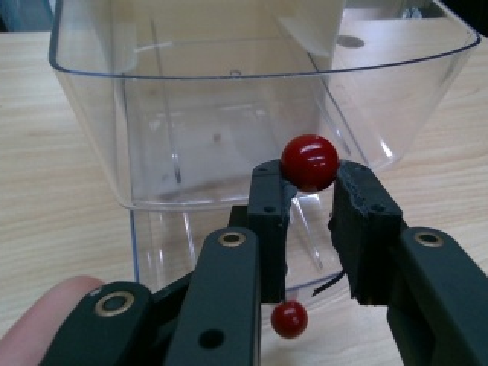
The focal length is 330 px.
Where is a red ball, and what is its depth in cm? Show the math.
Pixel: (308, 162)
Edges: (281, 163), (339, 163)
Apparent span = 339 − 281 = 58 px
True span ≈ 1.9 cm
Depth = focal length × true span ÷ apparent span = 330 × 1.9 ÷ 58 = 10.8 cm
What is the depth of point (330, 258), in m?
0.218
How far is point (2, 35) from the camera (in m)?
0.426
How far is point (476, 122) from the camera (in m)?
0.353
